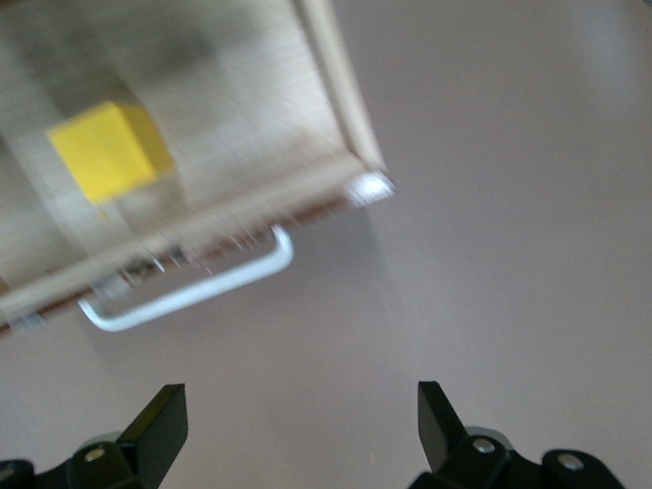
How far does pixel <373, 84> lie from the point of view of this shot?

From where the picture was taken, pixel <373, 84> is about 402 mm away.

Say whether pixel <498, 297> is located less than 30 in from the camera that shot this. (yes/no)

Yes

